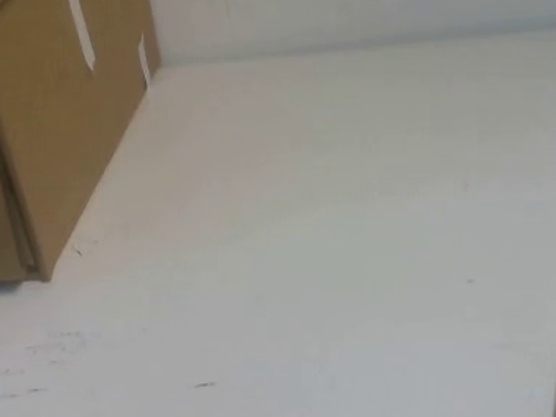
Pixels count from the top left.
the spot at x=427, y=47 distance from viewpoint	0.795 m
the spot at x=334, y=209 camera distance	0.541 m
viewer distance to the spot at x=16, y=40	0.485 m
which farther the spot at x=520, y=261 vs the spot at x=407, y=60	The spot at x=407, y=60
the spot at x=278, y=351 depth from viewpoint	0.417 m
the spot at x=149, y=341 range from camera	0.435 m
